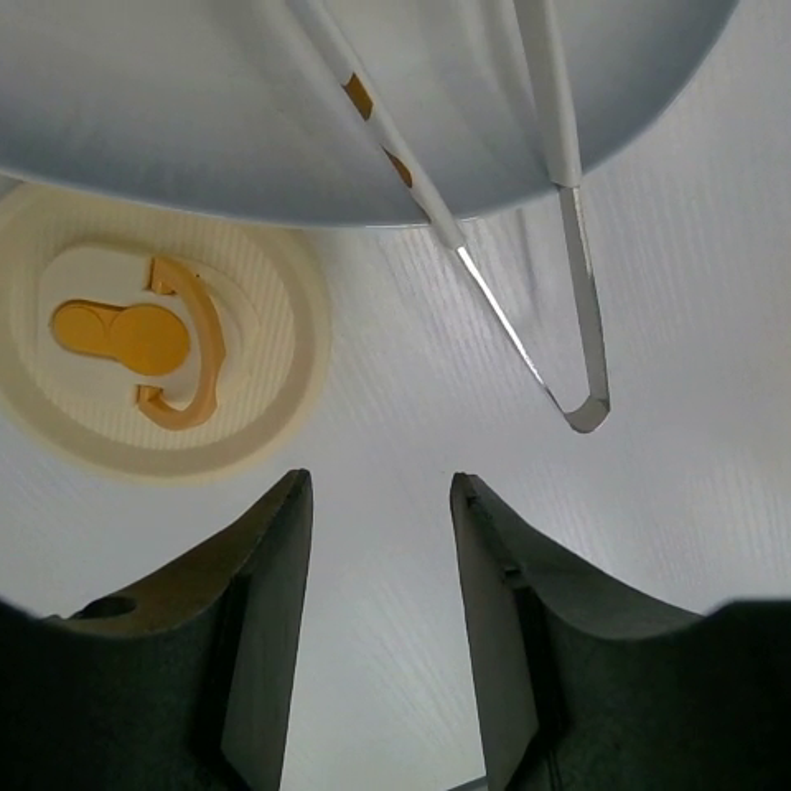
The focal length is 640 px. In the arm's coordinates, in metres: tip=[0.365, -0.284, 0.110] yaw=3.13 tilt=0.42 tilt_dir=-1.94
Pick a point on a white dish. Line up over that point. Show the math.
White dish: pixel (182, 106)
Spot straight below the gripper: (348, 335)
Gap right in the picture: about -0.048 m
Gap up in the picture: about 0.076 m
Picture right, in the arm's axes = (cos(yaw), sin(yaw)) = (cos(3.13), sin(3.13)) = (-1.000, 0.012)
Picture up, in the arm's axes = (-sin(yaw), cos(yaw)) = (-0.012, -1.000)
Move = gap right * picture right + gap up * picture up = -0.048 * (-1.000, 0.012) + 0.076 * (-0.012, -1.000) = (0.047, -0.077) m
New position = tip + move = (0.365, -0.284) + (0.047, -0.077) = (0.412, -0.361) m
Distance to move = sqrt(0.047^2 + (-0.077)^2) = 0.090 m
Lined up already (within 0.02 m)? 0.090 >= 0.02, so no
